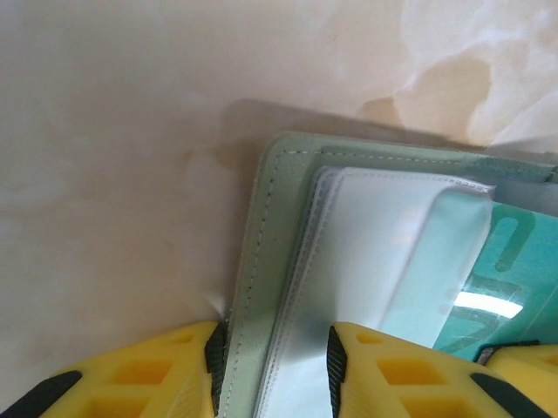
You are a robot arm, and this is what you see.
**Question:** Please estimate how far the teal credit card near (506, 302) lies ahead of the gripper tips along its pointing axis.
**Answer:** 0.4 in.

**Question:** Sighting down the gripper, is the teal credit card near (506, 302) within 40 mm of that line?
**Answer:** No.

